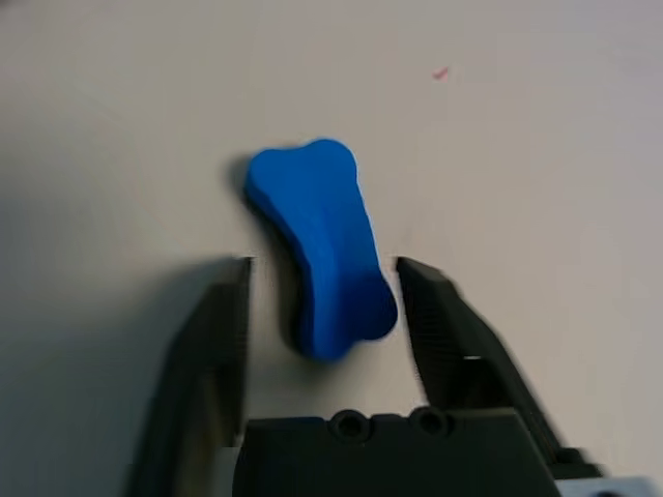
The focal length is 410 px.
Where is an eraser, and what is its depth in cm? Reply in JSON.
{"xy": [323, 250], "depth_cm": 14.6}
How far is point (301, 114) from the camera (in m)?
0.17
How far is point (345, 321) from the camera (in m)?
0.14
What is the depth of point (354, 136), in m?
0.17
